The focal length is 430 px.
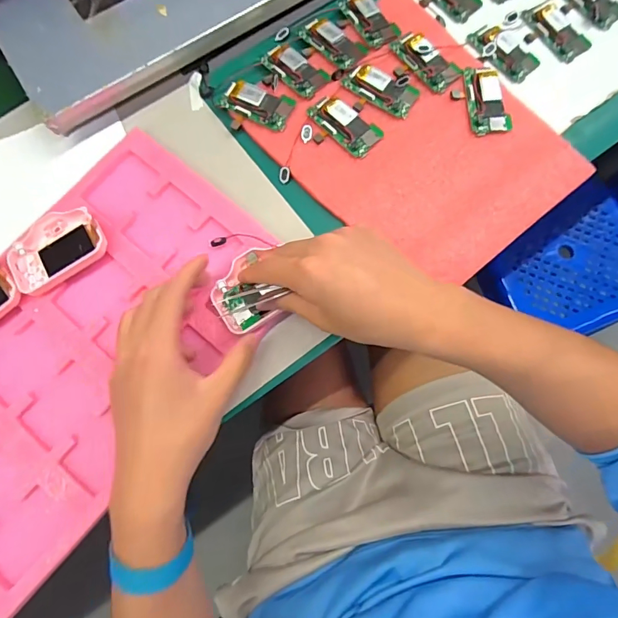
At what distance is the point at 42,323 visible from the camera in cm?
37.7

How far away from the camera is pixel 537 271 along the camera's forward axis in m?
0.698

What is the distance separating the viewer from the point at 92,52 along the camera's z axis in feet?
1.346

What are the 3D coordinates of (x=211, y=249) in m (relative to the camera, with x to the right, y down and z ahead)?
(-0.089, -0.055, 0.393)

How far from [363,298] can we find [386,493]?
0.911 ft

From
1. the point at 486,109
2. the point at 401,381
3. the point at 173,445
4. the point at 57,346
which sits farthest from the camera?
the point at 401,381

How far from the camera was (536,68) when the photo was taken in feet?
1.433

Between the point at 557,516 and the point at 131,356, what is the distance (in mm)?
465

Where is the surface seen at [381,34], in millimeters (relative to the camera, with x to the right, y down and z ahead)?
(74, -280, 438)

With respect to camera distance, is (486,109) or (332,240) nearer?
(332,240)

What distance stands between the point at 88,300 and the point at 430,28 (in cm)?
43.0

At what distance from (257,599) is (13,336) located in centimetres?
35.3

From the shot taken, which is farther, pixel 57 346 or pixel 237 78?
pixel 237 78

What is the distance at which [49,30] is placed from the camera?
15.97 inches

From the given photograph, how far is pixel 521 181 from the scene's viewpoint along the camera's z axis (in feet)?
1.323

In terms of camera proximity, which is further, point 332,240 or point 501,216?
point 501,216

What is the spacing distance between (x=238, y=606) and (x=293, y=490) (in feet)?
0.417

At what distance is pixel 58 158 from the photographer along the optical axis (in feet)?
1.400

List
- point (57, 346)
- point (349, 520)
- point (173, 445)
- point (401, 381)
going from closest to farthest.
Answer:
point (173, 445)
point (57, 346)
point (349, 520)
point (401, 381)

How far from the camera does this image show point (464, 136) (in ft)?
1.357

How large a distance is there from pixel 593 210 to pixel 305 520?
0.667m

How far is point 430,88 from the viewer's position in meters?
0.421

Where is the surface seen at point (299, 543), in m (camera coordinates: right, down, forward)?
(-0.010, 0.251, 0.460)
